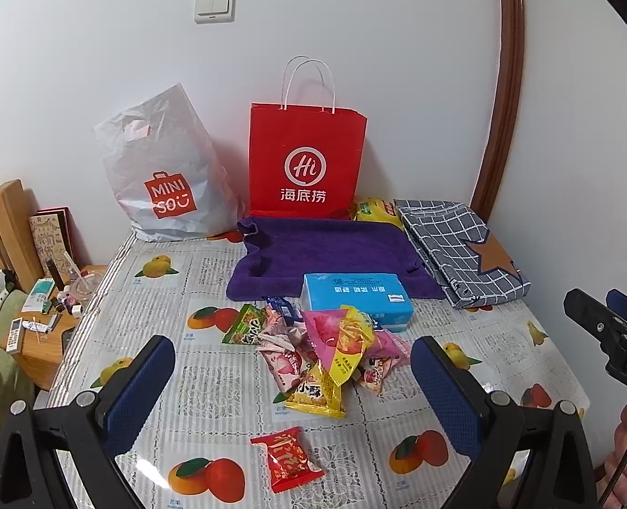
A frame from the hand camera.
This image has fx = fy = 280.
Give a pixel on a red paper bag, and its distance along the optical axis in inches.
(307, 159), 21.6 inches

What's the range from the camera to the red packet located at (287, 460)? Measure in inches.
approximately 9.1 inches

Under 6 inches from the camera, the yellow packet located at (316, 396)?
no

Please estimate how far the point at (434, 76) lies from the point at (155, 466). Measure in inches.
approximately 36.6 inches

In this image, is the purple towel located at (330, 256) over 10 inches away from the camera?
yes

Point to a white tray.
I can't see the white tray here.

